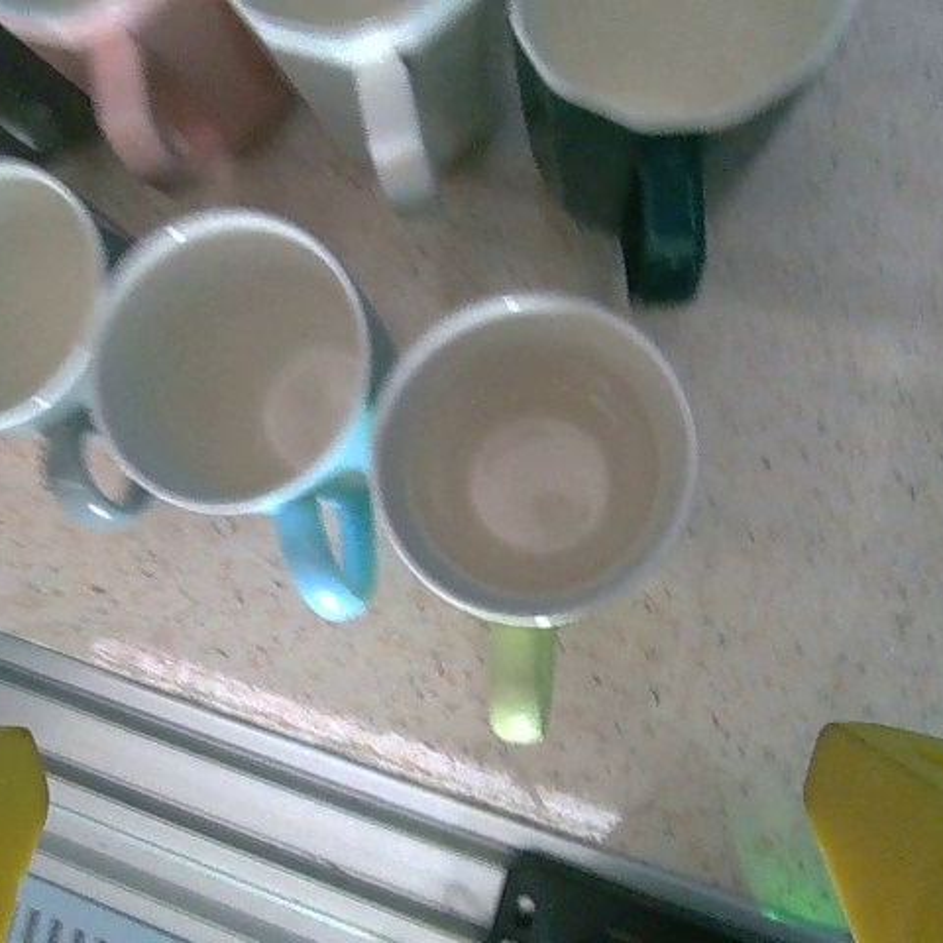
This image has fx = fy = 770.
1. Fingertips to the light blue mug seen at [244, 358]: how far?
around 236 mm
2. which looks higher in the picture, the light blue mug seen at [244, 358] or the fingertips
the light blue mug seen at [244, 358]
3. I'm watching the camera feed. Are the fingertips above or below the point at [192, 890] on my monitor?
above
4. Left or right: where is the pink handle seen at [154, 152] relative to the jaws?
left
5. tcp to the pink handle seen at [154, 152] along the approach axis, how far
around 184 mm
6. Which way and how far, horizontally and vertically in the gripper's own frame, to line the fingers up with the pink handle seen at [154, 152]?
left: 81 mm, then up: 59 mm
